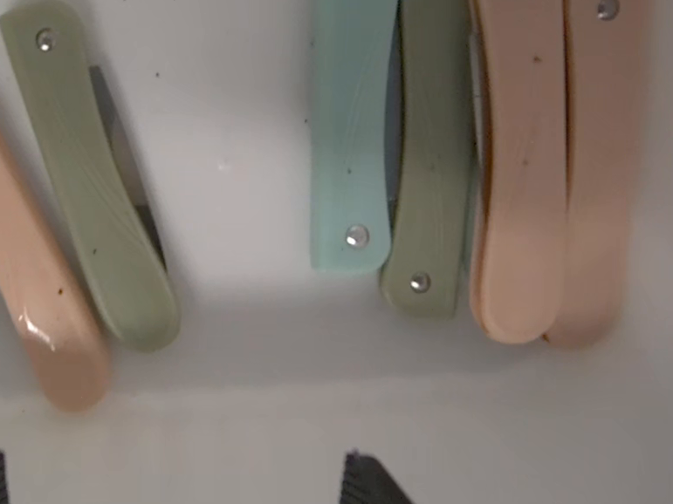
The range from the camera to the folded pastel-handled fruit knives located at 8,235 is 6.0 inches.
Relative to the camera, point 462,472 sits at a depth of 7.0 inches.
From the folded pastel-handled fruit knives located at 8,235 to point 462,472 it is 5.3 inches.
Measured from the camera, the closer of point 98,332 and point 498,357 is point 98,332.
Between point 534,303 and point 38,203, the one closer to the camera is point 38,203.
